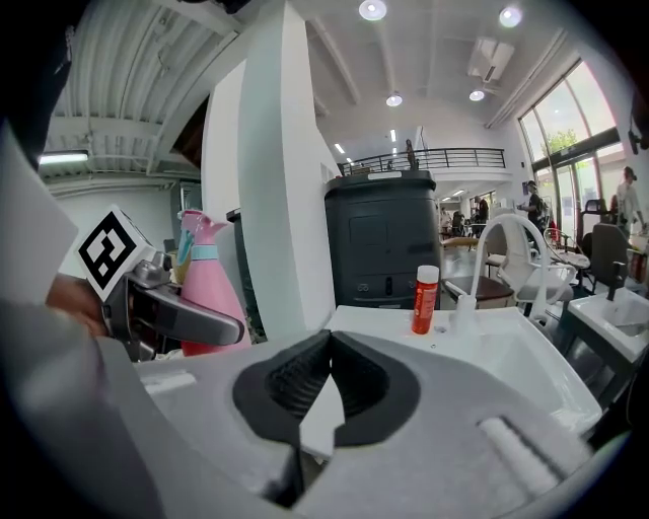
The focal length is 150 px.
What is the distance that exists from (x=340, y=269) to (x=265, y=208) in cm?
41.4

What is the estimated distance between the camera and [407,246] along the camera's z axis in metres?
0.605

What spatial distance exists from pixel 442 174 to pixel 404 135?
2.006 meters

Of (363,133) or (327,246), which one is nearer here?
(327,246)

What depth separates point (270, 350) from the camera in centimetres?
7.3

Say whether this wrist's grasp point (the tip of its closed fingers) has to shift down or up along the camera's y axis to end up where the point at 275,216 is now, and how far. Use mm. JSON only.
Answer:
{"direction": "up", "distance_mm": 167}

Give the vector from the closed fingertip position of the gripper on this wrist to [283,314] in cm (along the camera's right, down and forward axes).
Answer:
(-13.4, 14.2, 37.7)

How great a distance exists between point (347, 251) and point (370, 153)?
6.272 m

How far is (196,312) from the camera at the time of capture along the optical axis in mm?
103

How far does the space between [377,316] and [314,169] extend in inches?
23.40

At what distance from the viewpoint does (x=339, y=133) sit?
15.426ft

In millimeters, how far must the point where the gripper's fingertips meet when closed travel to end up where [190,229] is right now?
181

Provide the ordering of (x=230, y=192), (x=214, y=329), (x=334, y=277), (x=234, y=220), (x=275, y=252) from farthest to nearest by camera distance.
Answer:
1. (x=230, y=192)
2. (x=234, y=220)
3. (x=334, y=277)
4. (x=275, y=252)
5. (x=214, y=329)

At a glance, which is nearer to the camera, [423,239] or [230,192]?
[423,239]

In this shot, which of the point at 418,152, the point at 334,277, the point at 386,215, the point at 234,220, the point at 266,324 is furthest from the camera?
the point at 418,152

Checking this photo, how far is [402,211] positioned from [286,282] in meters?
0.529

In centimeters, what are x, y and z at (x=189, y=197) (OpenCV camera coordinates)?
(-167.9, -72.9, 144.6)

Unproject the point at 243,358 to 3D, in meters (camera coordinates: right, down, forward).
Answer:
(-0.041, 0.051, 0.063)

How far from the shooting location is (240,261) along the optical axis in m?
1.000

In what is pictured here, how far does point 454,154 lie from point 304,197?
6221 millimetres

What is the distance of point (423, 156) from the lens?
169.85 inches

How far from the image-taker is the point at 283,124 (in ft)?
1.174

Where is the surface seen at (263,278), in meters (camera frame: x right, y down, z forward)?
(-0.208, 0.073, 0.487)

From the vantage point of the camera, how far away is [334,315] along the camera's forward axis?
56.0cm

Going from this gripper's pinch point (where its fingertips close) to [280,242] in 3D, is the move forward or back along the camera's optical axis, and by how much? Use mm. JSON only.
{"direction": "forward", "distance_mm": 320}

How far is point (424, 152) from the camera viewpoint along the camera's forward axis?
13.946 ft

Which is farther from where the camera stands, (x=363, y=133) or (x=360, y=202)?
(x=363, y=133)
